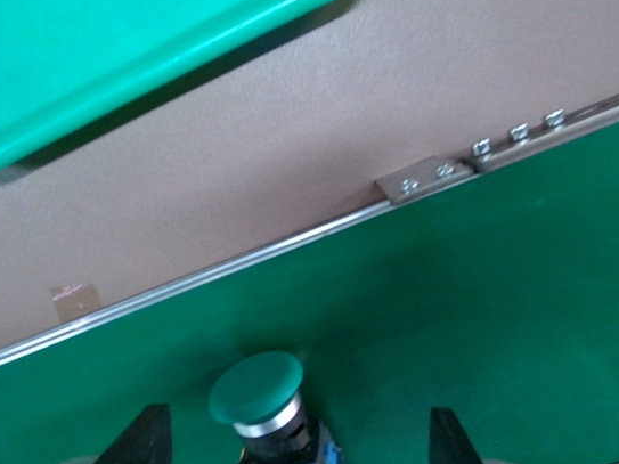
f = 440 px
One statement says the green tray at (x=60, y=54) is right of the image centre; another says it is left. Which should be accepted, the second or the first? the second
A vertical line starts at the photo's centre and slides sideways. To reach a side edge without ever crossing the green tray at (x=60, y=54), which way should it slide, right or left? right
